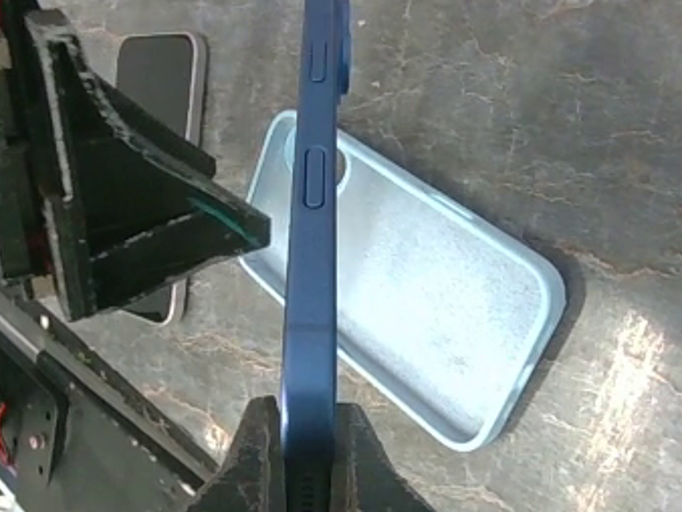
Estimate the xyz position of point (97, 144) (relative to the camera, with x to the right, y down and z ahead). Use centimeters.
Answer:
(-7.6, -3.5, 24.8)

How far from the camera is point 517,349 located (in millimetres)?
270

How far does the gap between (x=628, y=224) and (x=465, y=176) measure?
6.3 cm

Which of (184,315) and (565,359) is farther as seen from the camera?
(184,315)

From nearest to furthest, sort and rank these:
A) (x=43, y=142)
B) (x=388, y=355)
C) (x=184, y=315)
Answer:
(x=43, y=142)
(x=388, y=355)
(x=184, y=315)

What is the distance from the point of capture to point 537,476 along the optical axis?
0.266m

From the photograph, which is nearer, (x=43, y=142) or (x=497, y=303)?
(x=43, y=142)

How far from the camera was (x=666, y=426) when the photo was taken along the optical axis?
23.6 cm

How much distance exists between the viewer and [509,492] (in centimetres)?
27.4

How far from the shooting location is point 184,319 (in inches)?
15.95

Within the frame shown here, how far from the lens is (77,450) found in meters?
0.483

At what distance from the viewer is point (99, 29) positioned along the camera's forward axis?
0.457 meters

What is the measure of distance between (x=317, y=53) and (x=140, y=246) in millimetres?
131

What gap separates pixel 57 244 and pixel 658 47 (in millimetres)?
194

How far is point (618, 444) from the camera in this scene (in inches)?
9.70

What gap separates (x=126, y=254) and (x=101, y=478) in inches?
9.42

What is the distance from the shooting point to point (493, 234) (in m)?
0.273

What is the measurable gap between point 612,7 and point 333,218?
0.160 meters

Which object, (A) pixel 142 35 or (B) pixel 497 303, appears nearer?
(B) pixel 497 303

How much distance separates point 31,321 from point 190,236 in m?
0.294

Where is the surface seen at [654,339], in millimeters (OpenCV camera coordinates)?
(95, 25, 238)

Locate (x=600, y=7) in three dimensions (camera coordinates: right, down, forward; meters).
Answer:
(0.080, -0.077, 0.250)

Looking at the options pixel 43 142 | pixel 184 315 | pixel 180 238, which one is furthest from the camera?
pixel 184 315
